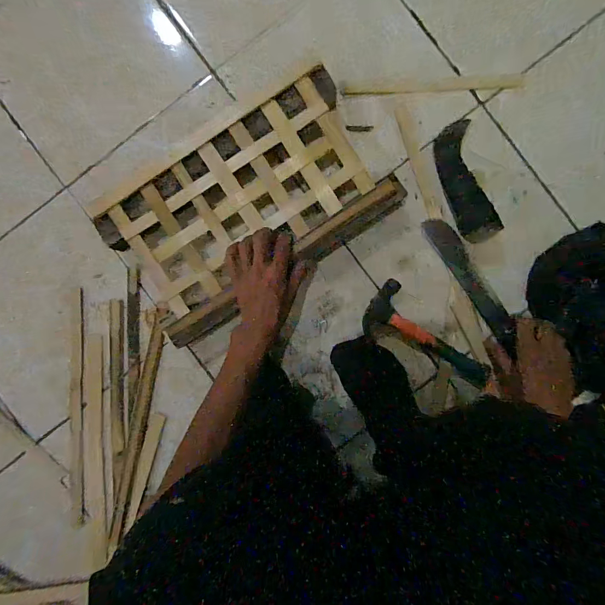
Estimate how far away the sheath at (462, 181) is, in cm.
55.4
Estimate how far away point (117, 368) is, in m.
0.574
